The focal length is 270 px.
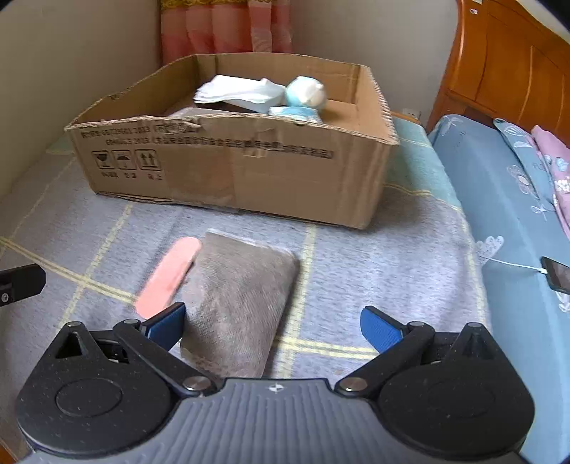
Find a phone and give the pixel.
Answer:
(555, 275)

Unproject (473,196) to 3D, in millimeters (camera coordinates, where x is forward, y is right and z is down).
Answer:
(563, 530, -132)

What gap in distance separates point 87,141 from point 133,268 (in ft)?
0.360

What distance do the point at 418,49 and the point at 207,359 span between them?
1.162 metres

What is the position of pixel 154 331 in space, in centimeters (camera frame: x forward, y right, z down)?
(9.4, -4.9, 3.4)

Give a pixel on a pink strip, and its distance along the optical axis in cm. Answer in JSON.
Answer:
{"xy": [167, 277], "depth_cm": 16.2}

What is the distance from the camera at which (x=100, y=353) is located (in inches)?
2.45

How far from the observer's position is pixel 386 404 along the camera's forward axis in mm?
47

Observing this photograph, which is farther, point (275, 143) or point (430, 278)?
point (430, 278)

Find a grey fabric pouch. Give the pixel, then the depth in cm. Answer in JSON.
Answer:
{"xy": [242, 303], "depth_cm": 14.4}

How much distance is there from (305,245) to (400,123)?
278 mm

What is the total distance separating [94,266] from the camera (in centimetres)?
16.5

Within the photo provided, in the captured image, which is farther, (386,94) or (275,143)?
(386,94)

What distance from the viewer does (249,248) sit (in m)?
0.171

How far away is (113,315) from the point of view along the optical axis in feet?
0.472

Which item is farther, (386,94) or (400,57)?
(386,94)

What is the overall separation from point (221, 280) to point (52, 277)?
14.8cm

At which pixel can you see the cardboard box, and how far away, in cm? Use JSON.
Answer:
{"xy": [249, 168], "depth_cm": 16.1}

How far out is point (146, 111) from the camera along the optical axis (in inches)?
9.96

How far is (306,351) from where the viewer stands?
0.461ft

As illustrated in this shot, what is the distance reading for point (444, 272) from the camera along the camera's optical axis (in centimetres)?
17.0

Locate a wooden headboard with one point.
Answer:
(509, 61)
